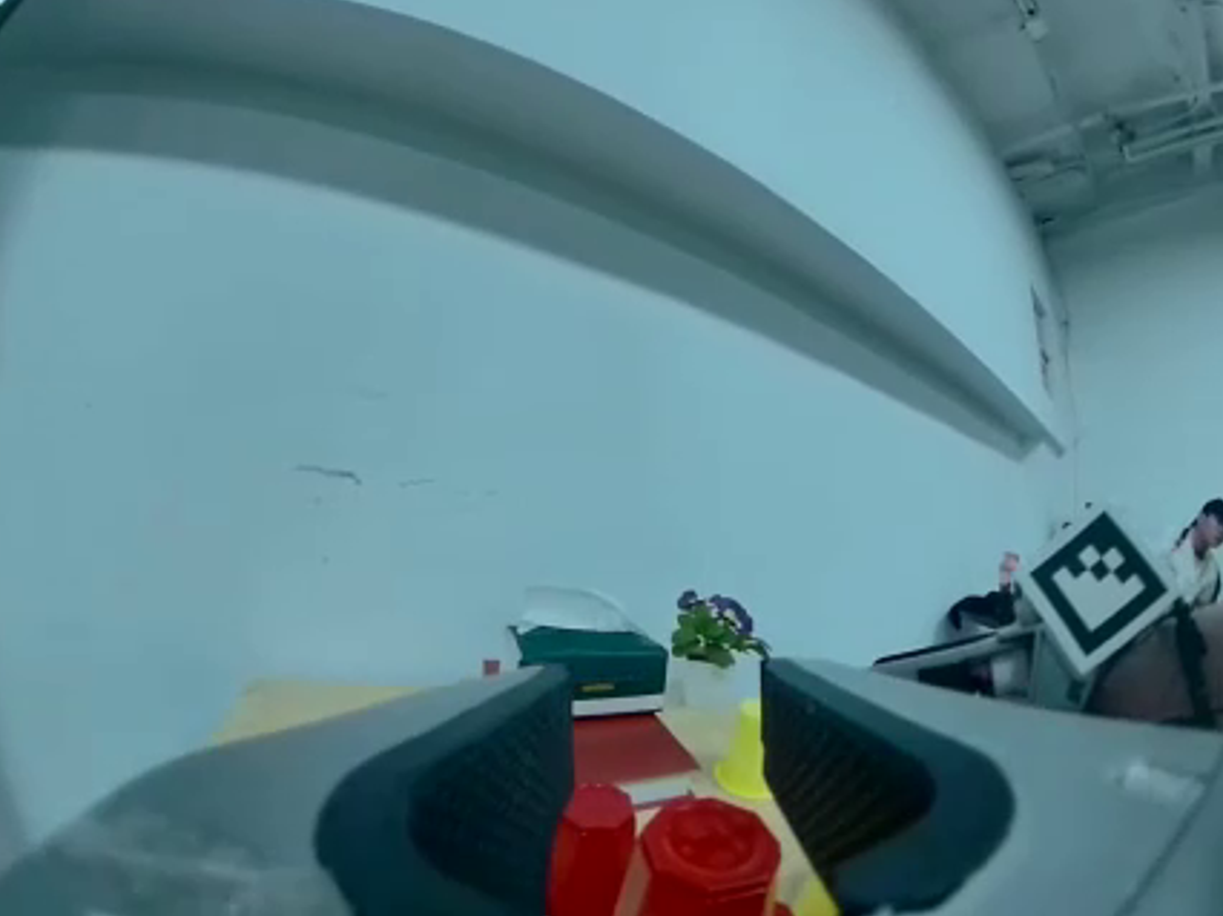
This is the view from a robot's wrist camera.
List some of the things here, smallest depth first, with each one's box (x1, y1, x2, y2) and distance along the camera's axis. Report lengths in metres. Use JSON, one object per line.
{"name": "yellow plastic cup", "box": [715, 701, 772, 801], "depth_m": 0.338}
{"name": "red book", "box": [574, 715, 700, 807], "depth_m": 0.339}
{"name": "dark green box", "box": [514, 626, 669, 715], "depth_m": 0.393}
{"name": "potted purple flower", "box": [669, 589, 769, 709], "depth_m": 0.481}

